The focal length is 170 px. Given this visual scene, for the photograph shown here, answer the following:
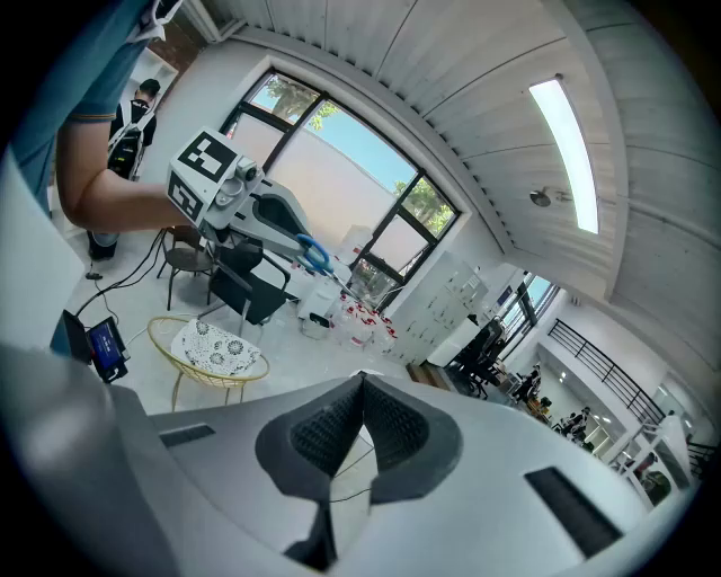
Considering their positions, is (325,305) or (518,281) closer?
(325,305)

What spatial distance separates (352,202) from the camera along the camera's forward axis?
7.982ft

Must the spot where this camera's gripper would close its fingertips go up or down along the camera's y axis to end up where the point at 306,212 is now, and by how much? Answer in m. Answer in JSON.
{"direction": "up", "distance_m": 1.178}

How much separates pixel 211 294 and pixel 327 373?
155.3 cm

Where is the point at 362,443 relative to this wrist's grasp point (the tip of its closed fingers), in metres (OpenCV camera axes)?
(0.003, 0.713, 0.555)

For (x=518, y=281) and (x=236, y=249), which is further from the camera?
(x=518, y=281)

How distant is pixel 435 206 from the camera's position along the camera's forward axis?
2.707 metres

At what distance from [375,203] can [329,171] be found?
0.847 meters

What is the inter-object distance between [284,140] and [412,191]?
6.895ft

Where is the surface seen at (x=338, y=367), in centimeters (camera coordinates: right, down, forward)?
(-29.9, 98.6, 195.8)

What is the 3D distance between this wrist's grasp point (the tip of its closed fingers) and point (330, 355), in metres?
2.163

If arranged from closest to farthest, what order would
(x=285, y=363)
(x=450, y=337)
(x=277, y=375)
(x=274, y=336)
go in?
(x=277, y=375) → (x=285, y=363) → (x=274, y=336) → (x=450, y=337)

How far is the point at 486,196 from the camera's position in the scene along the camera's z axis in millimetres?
2283

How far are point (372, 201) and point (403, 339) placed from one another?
7.426 feet

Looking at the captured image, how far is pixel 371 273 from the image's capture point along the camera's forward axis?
2.939m

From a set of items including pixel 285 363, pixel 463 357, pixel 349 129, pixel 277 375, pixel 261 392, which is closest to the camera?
pixel 261 392

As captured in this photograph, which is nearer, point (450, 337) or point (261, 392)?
point (261, 392)

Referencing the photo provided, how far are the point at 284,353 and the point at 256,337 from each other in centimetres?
34.0

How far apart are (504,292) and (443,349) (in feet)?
7.524

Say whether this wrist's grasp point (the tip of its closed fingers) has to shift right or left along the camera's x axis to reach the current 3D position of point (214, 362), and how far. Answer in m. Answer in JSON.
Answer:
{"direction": "left", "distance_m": 0.754}

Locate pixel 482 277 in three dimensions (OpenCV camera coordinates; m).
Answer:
(2.468, -0.201, 3.086)

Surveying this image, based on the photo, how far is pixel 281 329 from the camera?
190.6cm

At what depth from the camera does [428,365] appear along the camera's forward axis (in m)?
3.074

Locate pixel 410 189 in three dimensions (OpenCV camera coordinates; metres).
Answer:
(0.763, -1.566, 2.458)

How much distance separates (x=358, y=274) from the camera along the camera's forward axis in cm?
289.5

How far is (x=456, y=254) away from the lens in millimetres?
2720

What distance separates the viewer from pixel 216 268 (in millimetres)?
1088
